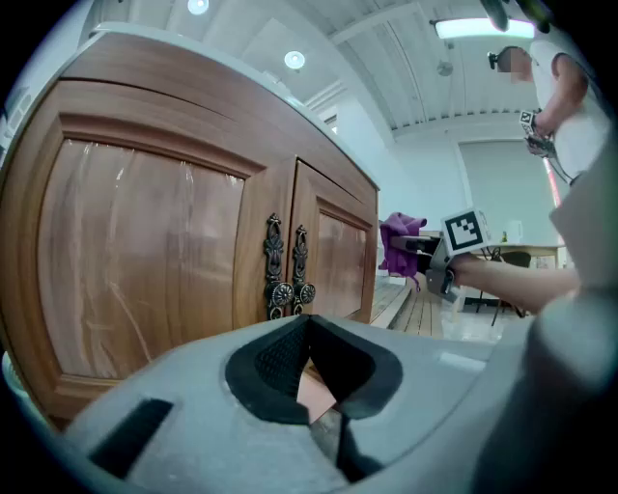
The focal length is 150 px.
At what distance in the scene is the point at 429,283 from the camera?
227mm

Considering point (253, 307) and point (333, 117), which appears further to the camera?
point (333, 117)

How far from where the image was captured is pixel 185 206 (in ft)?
0.293

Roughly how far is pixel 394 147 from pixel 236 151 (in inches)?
119.41

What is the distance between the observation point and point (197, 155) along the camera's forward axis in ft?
0.290

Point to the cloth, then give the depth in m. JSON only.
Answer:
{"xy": [394, 227], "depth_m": 0.279}

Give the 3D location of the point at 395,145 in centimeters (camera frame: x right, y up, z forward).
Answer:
(153.4, 177.6, 208.7)

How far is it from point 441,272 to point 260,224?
0.290 metres

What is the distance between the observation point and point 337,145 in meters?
0.220

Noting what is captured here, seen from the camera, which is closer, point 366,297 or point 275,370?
point 275,370

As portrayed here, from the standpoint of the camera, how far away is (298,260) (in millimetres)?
161

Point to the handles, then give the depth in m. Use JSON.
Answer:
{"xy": [281, 293], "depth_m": 0.122}

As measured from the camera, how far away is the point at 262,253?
0.131 m

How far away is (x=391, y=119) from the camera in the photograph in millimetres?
1833

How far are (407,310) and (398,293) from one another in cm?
36.1

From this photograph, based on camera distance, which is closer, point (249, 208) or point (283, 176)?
point (249, 208)

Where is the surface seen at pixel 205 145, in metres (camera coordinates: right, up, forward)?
(-0.084, 0.080, 0.089)

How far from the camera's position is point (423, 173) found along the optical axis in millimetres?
1801

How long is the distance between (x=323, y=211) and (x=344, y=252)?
8.7 cm
